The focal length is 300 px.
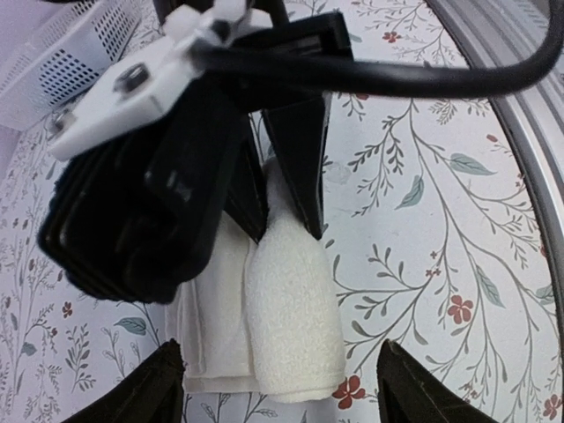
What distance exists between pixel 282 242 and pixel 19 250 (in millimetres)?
367

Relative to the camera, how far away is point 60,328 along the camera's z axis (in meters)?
0.217

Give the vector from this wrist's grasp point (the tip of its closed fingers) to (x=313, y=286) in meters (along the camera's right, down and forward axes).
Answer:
(0.015, -0.016, 0.040)

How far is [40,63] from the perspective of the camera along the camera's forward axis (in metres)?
0.280

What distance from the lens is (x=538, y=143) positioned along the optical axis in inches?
6.25

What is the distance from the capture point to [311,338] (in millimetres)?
121

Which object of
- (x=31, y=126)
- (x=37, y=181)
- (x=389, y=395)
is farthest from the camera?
(x=31, y=126)

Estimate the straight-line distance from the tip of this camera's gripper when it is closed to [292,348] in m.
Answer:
0.027

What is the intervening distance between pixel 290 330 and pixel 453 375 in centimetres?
9.8

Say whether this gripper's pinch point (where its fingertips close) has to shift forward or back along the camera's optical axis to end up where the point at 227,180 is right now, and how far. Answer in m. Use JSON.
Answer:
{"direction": "back", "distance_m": 0.033}

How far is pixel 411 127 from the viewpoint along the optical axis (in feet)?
0.640

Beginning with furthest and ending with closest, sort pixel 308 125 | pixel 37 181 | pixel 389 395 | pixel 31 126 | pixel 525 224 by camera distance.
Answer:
pixel 31 126 → pixel 37 181 → pixel 525 224 → pixel 308 125 → pixel 389 395

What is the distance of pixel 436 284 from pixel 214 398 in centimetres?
15.1

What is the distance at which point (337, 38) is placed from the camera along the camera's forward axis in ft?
0.291

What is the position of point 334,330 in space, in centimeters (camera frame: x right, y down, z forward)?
(2.5, 5.5, 12.6)

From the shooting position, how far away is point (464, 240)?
0.155 meters

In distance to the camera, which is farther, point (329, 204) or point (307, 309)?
point (329, 204)

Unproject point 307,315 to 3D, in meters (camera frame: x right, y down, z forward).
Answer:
(0.012, 0.047, 0.126)

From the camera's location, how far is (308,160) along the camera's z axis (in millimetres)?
122

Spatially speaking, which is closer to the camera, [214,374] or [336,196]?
[214,374]

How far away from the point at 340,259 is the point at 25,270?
0.354 metres

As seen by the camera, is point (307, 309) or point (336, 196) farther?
point (336, 196)

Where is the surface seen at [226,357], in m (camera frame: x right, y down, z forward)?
(-0.029, 0.083, 0.151)

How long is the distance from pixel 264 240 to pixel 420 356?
107mm

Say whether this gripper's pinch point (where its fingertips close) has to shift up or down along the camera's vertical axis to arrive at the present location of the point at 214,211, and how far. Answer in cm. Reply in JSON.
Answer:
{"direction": "up", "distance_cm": 5.1}

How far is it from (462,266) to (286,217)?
0.348 ft

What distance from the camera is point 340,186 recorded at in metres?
0.194
